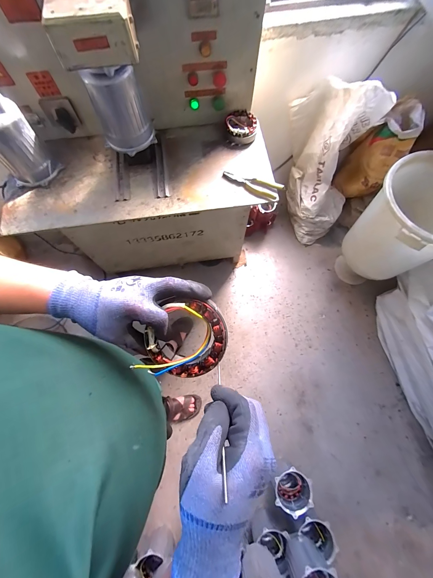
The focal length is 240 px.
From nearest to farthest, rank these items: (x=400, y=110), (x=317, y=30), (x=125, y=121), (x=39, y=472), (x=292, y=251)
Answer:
(x=39, y=472)
(x=125, y=121)
(x=317, y=30)
(x=400, y=110)
(x=292, y=251)

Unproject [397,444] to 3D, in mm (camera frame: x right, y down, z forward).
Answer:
(922, 794, 1231)

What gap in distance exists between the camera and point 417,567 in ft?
3.680

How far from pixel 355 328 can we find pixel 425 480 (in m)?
0.792

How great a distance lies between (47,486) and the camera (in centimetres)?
20.3

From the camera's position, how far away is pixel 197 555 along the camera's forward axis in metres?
0.201

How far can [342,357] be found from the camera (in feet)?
4.495

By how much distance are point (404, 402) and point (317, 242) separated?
39.95 inches

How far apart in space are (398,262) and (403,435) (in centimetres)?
89.5

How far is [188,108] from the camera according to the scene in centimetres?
79.4

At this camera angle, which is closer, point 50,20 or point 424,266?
point 50,20

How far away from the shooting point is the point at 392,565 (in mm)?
1130

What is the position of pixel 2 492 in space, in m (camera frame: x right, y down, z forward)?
(-0.155, 0.147, 0.175)

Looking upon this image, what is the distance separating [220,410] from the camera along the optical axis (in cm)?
24.1

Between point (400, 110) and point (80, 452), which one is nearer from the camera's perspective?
point (80, 452)

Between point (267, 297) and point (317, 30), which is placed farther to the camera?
point (267, 297)

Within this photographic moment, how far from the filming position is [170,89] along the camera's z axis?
732 mm

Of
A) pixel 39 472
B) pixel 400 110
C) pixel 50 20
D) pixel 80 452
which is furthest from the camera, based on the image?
pixel 400 110

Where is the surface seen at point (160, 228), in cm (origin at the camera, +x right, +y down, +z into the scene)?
(-25.1, -26.8, 107.7)

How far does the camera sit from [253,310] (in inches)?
57.19

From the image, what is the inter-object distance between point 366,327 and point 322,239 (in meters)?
0.602

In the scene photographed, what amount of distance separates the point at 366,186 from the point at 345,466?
1.477 meters

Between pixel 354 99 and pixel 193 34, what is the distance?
2.269ft
